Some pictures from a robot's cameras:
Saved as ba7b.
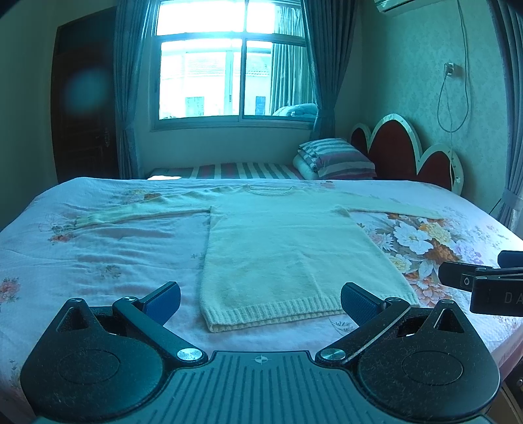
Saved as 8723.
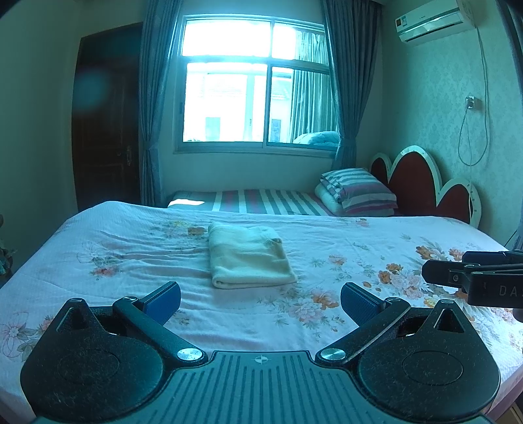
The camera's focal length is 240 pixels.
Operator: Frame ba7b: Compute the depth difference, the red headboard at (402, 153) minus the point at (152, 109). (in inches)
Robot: -14.6
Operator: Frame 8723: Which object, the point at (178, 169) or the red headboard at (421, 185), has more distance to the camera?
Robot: point at (178, 169)
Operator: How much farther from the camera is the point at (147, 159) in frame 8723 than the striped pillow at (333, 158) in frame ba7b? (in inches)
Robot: 10.5
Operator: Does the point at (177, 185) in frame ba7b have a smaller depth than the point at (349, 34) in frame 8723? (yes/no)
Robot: Yes
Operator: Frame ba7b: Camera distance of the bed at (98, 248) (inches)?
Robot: 17.6
